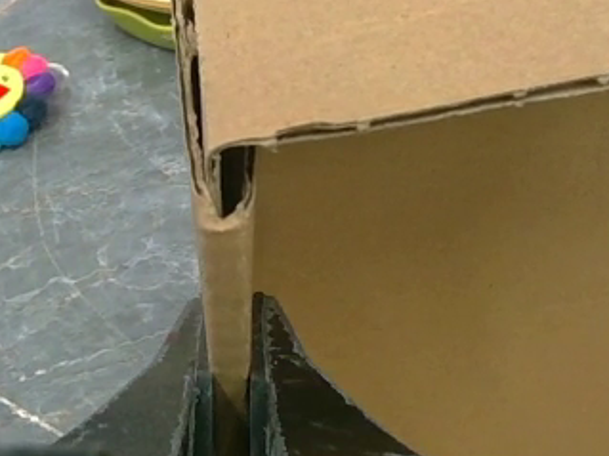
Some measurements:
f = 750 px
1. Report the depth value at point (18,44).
The depth is 44.2 cm.
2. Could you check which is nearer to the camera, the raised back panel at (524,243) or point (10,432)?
The raised back panel at (524,243) is the nearer one.
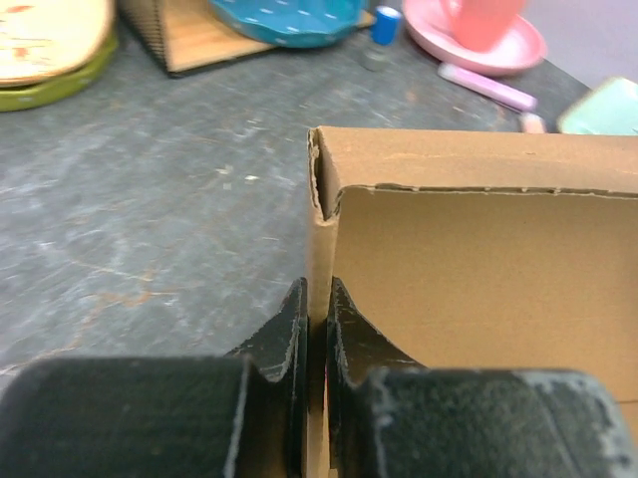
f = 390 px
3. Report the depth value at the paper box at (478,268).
The depth is 18.6 cm.
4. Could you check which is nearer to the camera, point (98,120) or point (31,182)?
Point (31,182) is the nearer one.
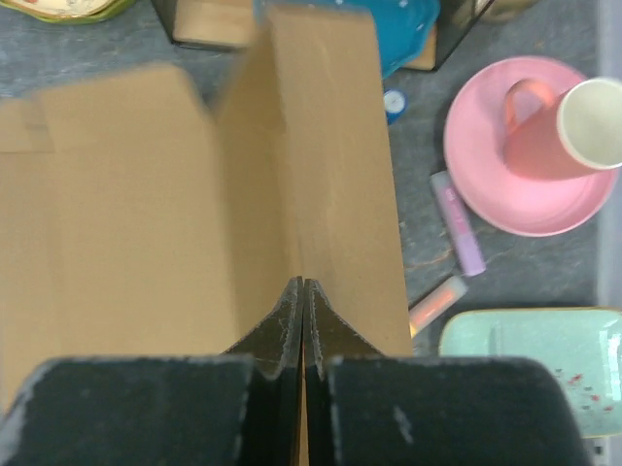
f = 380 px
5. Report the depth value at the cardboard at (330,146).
The depth is 17.1 cm.
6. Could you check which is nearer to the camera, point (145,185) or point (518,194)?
Point (145,185) is the nearer one.
